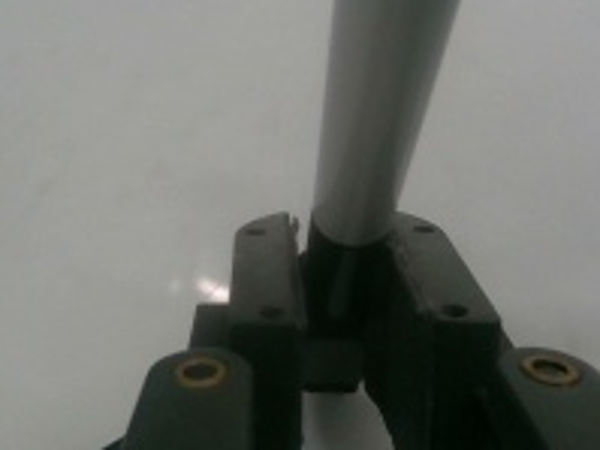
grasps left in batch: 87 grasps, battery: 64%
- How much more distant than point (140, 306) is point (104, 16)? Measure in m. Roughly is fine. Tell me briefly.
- Roughly 0.04 m.
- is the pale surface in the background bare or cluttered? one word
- Bare
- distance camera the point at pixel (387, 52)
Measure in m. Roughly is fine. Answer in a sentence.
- I'd estimate 0.07 m.
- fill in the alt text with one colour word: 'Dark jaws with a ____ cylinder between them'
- Grey
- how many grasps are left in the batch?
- There are 87 grasps left in the batch.
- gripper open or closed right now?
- Closed on a rod
